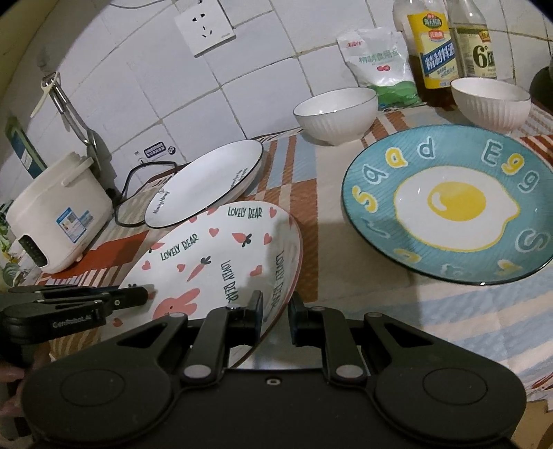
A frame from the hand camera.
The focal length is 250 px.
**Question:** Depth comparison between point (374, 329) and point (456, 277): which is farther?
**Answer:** point (456, 277)

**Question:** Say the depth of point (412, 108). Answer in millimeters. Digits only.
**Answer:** 330

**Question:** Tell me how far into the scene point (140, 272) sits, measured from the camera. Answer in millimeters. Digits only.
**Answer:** 251

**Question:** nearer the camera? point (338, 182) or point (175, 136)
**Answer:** point (338, 182)

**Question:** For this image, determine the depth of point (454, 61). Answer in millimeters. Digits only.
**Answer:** 256

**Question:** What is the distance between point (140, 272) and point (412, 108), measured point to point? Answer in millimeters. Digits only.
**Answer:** 449

